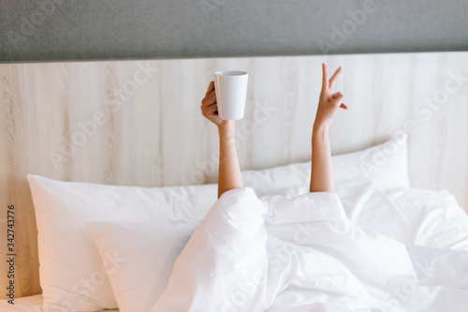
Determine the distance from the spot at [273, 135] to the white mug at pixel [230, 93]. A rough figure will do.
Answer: 0.5 m
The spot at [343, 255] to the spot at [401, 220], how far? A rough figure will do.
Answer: 0.3 m
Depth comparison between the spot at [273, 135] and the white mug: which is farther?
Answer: The spot at [273, 135]
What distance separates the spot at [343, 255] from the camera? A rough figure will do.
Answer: 1.7 m
